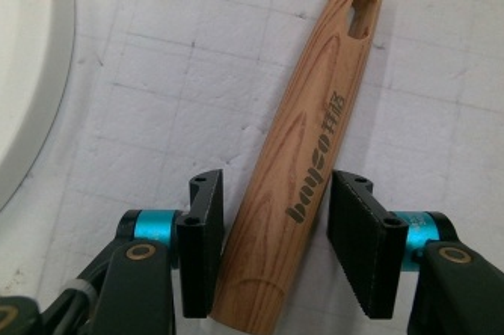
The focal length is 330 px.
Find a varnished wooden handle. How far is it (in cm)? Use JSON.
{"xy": [291, 174], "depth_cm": 7.9}
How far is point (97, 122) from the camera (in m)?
0.112
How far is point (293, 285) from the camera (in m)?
0.106
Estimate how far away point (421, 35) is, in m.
0.116
